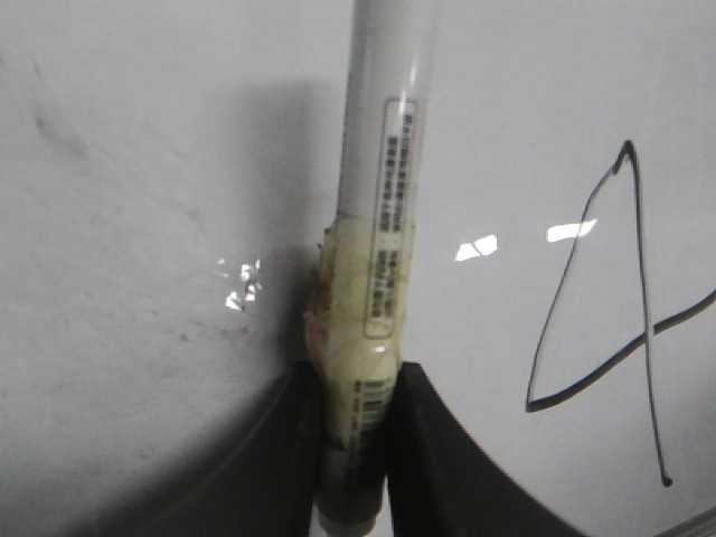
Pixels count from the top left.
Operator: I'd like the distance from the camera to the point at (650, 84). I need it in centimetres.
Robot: 16.8 centimetres
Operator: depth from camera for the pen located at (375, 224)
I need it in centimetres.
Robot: 8.7 centimetres
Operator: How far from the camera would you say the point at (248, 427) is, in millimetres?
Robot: 125 millimetres
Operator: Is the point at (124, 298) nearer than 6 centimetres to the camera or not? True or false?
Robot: false
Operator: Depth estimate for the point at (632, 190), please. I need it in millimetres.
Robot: 167 millimetres
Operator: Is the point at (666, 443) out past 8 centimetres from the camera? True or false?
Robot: true
